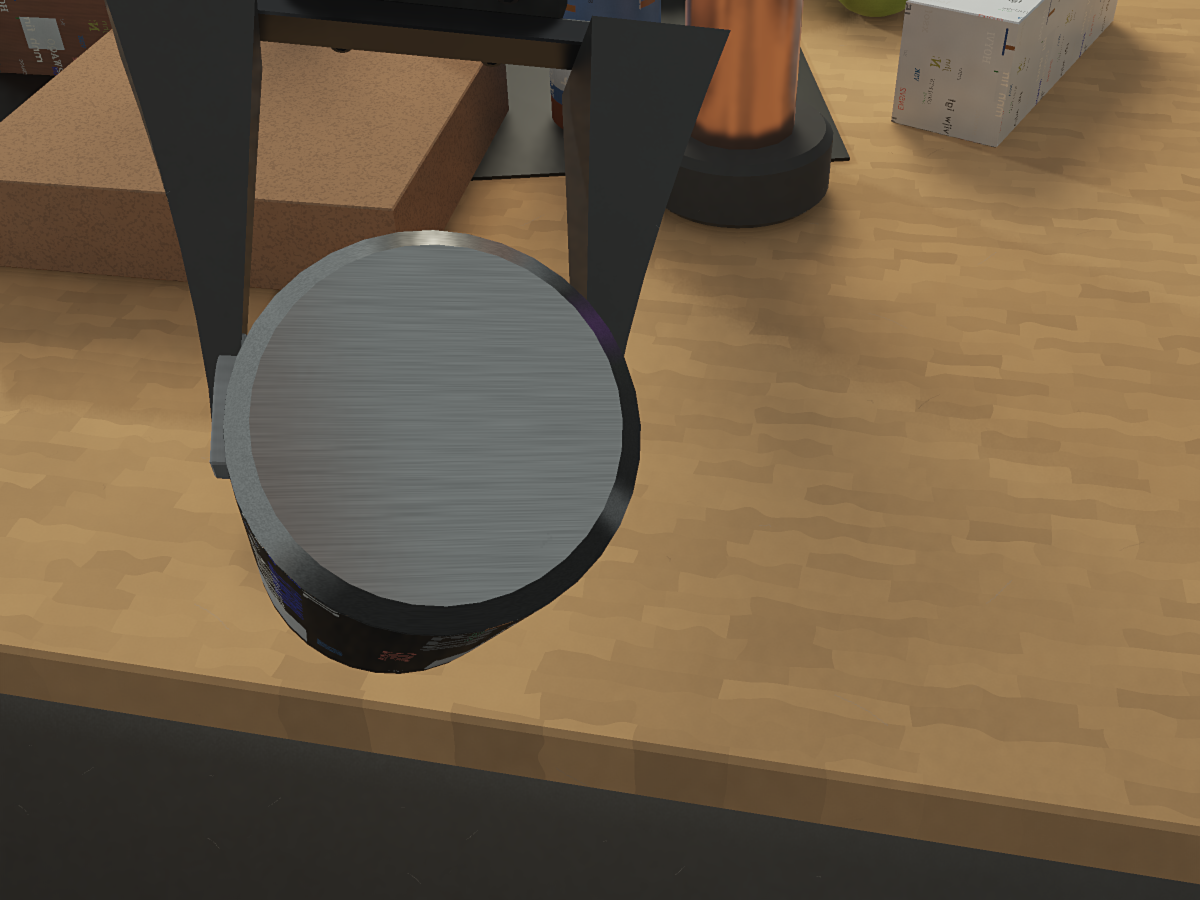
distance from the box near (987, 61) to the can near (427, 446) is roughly 0.58m
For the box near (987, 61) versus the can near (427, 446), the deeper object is the box.
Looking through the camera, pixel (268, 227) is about 0.60m away.
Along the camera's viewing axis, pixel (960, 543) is 0.48m out.
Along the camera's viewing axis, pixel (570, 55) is 0.29m out.
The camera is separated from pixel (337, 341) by 0.20m.
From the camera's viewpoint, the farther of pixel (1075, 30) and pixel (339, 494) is pixel (1075, 30).
